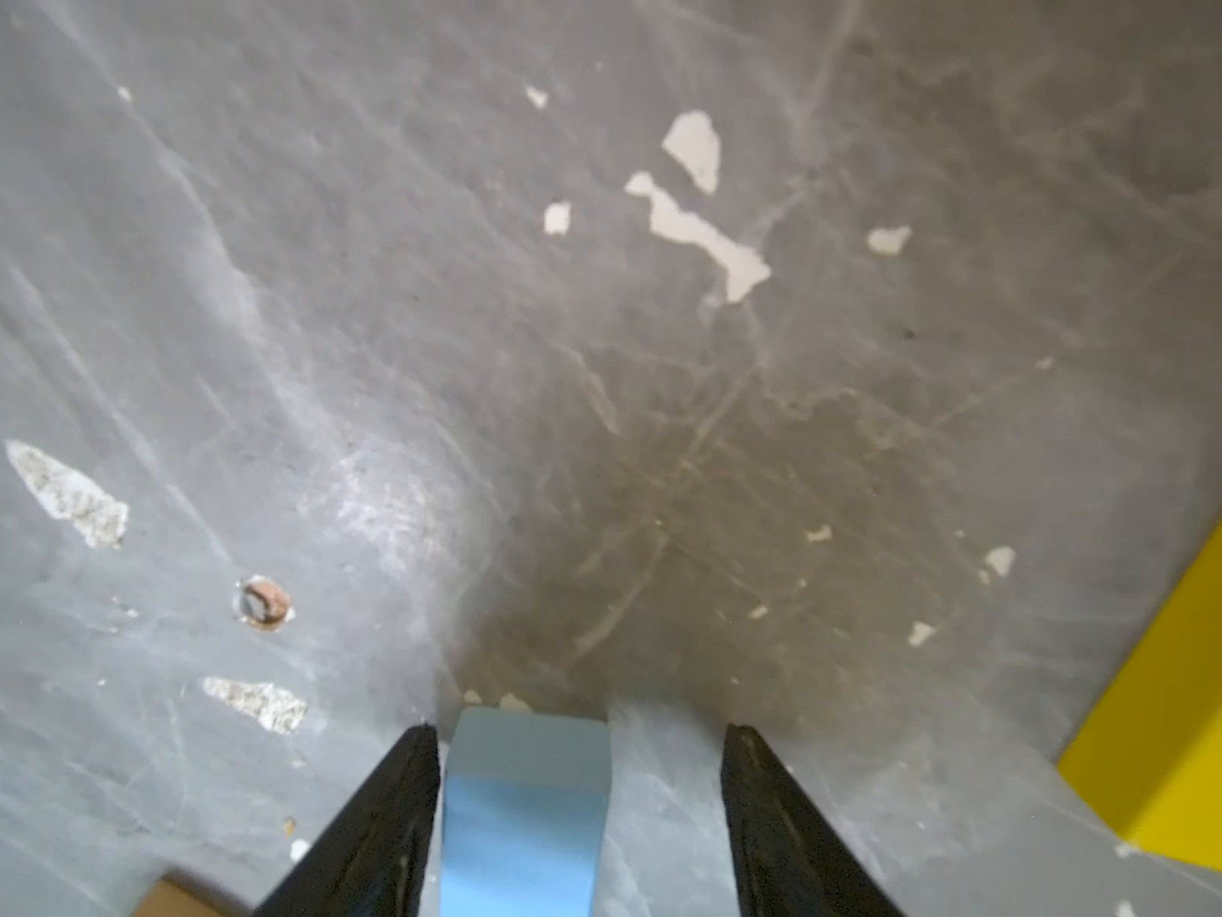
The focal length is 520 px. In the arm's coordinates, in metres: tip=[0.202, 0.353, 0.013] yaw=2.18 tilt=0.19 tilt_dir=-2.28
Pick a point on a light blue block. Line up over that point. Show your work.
Light blue block: at (525, 801)
Where the gripper would land: (573, 755)
Error right in the image ~ -0.008 m
Error up in the image ~ 0.001 m
Image right, in the arm's axes = (cos(yaw), sin(yaw)) = (cos(2.18), sin(2.18)) = (-0.572, 0.820)
Image up, in the arm's axes = (-sin(yaw), cos(yaw)) = (-0.820, -0.572)
Move = error right * image right + error up * image up = -0.008 * (-0.572, 0.820) + 0.001 * (-0.820, -0.572) = (0.004, -0.007) m
Goal = tip + move = (0.202, 0.353) + (0.004, -0.007) = (0.206, 0.346) m
Distance to move = sqrt(0.004**2 + (-0.007)**2) = 0.008 m
Lined up already (within 0.02 m)? 0.008 < 0.02, so yes
